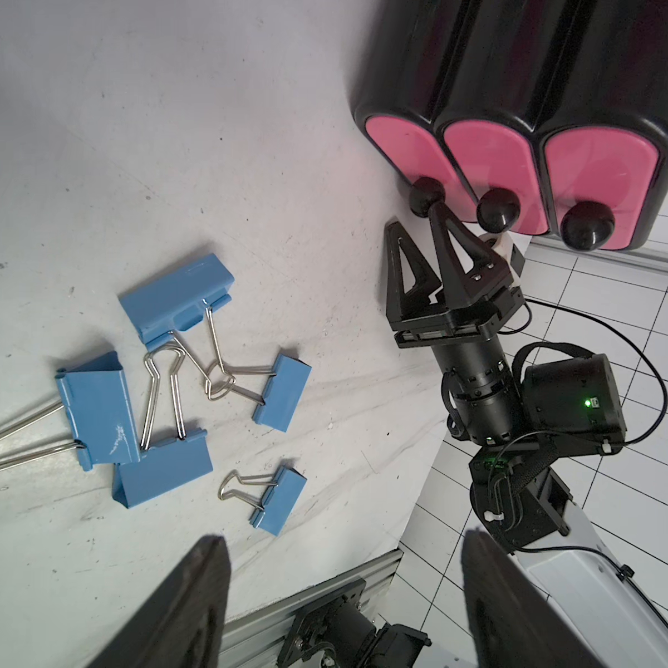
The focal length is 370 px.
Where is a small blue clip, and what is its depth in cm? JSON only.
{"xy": [166, 304], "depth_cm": 18.5}
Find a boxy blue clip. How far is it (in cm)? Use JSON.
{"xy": [284, 488], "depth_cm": 33.3}
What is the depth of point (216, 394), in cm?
24.7
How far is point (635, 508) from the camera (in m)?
0.669
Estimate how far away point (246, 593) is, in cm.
36.4
